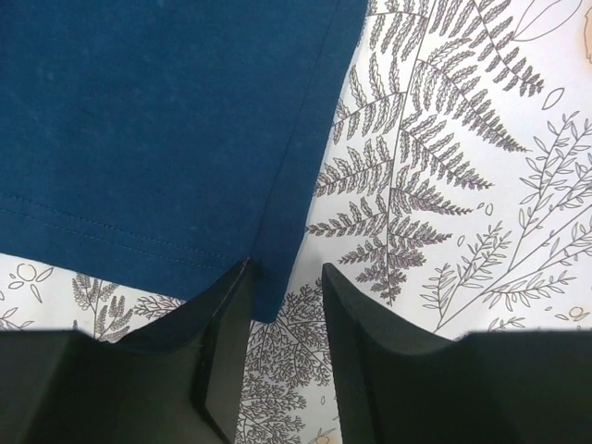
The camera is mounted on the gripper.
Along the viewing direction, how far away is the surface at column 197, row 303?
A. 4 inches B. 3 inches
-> A.
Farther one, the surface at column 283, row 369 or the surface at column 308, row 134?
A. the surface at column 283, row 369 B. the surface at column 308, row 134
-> A.
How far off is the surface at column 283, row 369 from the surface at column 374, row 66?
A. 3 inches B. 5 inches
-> B.
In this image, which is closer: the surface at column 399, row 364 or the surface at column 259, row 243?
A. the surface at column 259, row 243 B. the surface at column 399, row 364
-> B.
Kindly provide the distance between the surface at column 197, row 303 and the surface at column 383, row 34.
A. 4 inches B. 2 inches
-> A.
